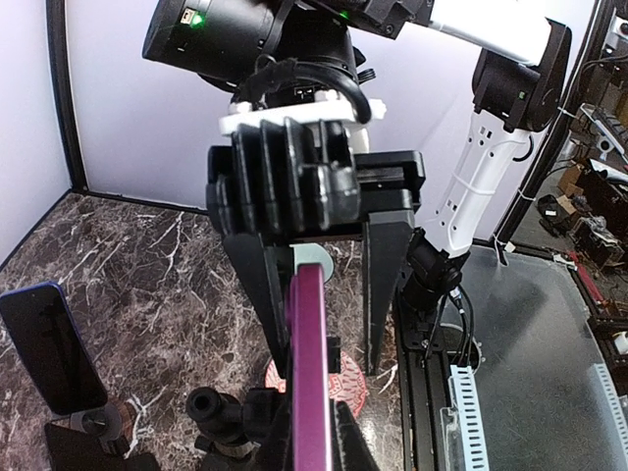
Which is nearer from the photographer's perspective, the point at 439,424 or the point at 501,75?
the point at 501,75

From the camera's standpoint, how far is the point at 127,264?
1.694 ft

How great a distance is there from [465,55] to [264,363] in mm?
594

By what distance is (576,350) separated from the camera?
500mm

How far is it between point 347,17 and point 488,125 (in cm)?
25.0

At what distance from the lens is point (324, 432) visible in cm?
6.4

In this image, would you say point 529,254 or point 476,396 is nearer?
point 476,396

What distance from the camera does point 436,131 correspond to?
58.5 cm

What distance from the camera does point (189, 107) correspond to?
23.41 inches

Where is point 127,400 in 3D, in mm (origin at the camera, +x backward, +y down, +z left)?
(-348, 206, 225)

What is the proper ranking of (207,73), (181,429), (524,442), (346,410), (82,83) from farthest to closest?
(82,83)
(524,442)
(181,429)
(207,73)
(346,410)

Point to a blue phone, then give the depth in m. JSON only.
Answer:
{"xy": [49, 343], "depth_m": 0.240}

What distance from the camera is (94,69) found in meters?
0.54

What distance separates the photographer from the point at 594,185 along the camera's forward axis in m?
2.48

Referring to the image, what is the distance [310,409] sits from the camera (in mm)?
69

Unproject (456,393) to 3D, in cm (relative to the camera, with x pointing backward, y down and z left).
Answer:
(-42.3, 23.0, -22.0)

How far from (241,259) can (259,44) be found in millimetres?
105

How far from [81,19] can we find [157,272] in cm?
53.6
